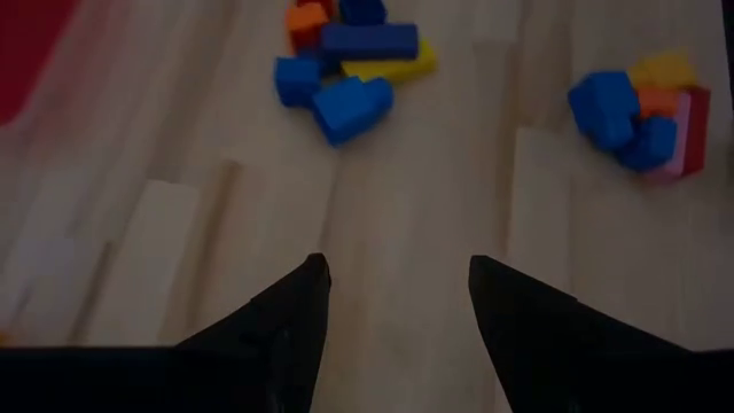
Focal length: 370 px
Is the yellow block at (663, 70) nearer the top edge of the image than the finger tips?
Yes.
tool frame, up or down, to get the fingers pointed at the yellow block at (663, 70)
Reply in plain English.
In the gripper's own frame, the vertical direction toward the yellow block at (663, 70) is up.
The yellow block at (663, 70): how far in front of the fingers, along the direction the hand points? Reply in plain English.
The forward distance from the fingertips along the approach axis to the yellow block at (663, 70) is 23.1 centimetres.
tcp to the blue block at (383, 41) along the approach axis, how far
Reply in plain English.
The blue block at (383, 41) lies ahead of the gripper tips, along the gripper axis, by 22.0 centimetres.
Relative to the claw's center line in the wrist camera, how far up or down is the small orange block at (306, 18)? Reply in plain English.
The TCP, moving up or down in the tool frame to center on the small orange block at (306, 18), needs to go 9.7 centimetres up.
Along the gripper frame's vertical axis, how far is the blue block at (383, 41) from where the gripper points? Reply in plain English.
The up/down move of the end effector in its own frame that lines it up with the blue block at (383, 41) is 8.0 centimetres up.
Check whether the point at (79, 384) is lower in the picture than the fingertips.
Yes.
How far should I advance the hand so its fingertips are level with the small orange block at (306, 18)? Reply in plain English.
Counting only the direction the gripper points, the small orange block at (306, 18) is ahead of the jaw tips by 22.2 centimetres.
